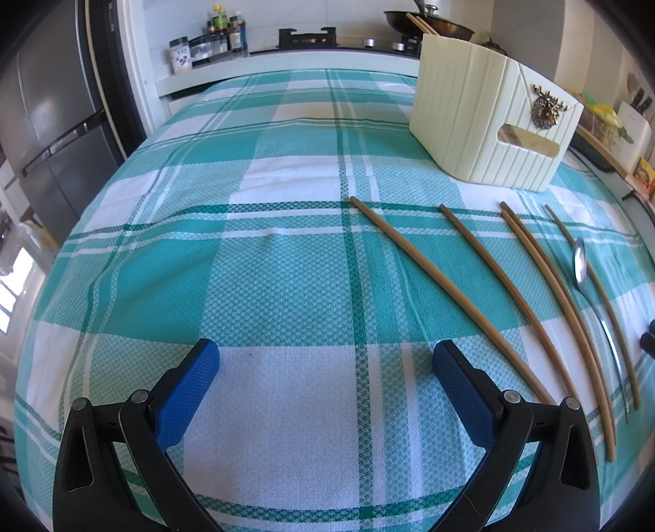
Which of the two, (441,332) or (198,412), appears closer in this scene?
(198,412)

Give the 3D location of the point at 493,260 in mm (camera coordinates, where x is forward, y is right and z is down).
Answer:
(136, 108, -6)

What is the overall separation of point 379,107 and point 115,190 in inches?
13.89

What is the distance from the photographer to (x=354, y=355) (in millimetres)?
108

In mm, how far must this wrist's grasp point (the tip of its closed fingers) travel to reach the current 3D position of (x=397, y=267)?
55

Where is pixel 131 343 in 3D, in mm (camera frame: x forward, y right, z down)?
(105, -107, 40)

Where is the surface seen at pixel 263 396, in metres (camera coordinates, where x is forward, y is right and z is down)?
(0.097, -0.026, 0.054)

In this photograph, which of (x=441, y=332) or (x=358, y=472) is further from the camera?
(x=441, y=332)

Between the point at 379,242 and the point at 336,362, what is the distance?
7.5 cm

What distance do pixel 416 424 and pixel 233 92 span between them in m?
0.546

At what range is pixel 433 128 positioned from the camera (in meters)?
0.198

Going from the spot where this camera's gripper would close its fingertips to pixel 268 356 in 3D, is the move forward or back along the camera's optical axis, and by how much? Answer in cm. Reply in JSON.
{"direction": "back", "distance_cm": 2.3}

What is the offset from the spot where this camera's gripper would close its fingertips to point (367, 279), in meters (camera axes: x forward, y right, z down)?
(0.001, 0.022, -0.030)

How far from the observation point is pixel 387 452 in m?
0.082

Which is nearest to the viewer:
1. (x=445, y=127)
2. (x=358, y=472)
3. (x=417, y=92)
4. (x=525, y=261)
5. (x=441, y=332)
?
(x=358, y=472)

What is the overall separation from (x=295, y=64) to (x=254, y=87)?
0.153 m

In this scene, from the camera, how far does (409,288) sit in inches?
5.06

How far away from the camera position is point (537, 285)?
0.422ft

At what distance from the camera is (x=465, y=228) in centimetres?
15.2

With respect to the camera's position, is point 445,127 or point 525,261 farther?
point 445,127

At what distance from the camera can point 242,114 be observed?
0.939ft

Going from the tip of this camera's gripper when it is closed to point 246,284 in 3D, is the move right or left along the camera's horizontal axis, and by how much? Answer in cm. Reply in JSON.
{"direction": "left", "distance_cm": 4.1}

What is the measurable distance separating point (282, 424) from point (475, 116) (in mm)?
234

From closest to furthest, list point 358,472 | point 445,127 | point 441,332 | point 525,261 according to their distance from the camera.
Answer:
point 358,472 < point 441,332 < point 525,261 < point 445,127

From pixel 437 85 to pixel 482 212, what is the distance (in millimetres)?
126

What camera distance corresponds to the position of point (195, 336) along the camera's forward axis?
0.111m

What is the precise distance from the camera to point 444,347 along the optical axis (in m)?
0.093
